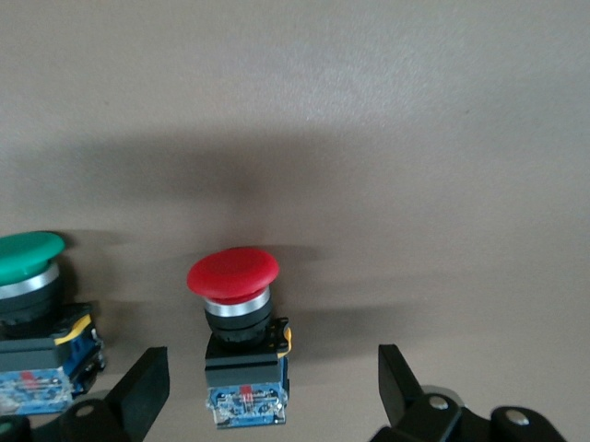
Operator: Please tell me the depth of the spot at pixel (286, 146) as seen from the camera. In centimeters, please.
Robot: About 15.8 centimeters from the camera.
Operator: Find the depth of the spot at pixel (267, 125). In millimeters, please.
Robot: The spot at pixel (267, 125) sits about 156 millimeters away.
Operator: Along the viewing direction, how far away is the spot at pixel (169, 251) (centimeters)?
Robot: I'd estimate 17.1 centimeters.
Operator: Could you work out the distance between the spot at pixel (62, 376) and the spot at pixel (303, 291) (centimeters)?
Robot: The distance is about 11.6 centimeters.
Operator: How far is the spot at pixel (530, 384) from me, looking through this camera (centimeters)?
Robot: I'd estimate 19.5 centimeters.
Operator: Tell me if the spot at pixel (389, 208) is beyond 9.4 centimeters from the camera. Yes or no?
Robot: yes
